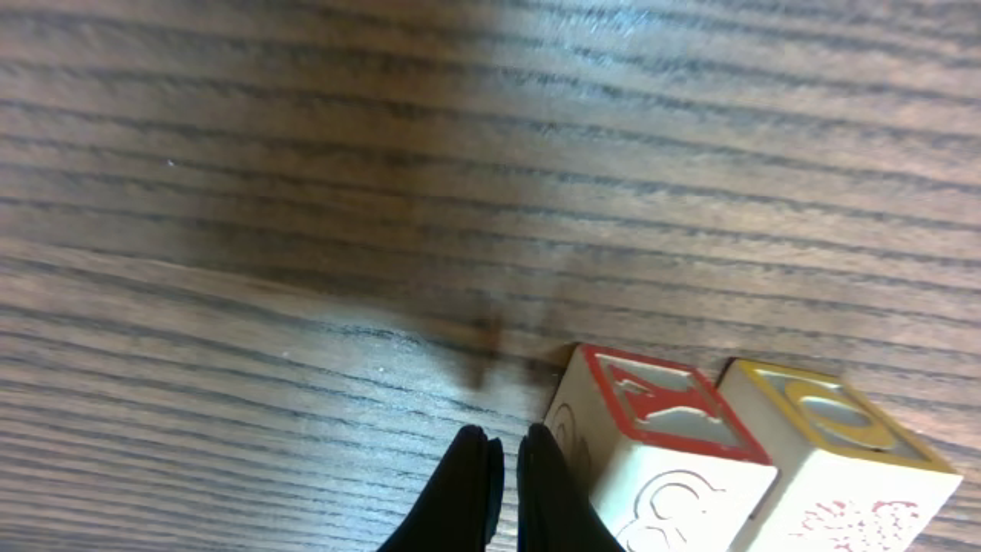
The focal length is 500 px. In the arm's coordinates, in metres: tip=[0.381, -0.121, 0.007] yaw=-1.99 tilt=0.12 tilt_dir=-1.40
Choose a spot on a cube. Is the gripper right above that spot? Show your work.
Cube: at (672, 468)
Spot straight below the gripper: (481, 405)
Offset right in the picture ≈ 0.029 m
Offset up in the picture ≈ 0.009 m (as if seen from straight overhead; perspective puts the point's pixel below the landing spot)
Picture right, in the arm's axes = (cos(yaw), sin(yaw)) = (cos(-1.99), sin(-1.99)) = (-0.407, -0.913)
Picture up, in the arm's axes = (-sin(yaw), cos(yaw)) = (0.913, -0.407)
Move = offset right × picture right + offset up × picture up = 0.029 × (-0.407, -0.913) + 0.009 × (0.913, -0.407) = (-0.004, -0.030) m
Target = tip + move = (0.381, -0.121) + (-0.004, -0.030) = (0.377, -0.151) m
Length of the move = √((-0.004)² + (-0.030)²) = 0.030 m
Lined up (within 0.02 m)? 0.030 ≥ 0.02, so no
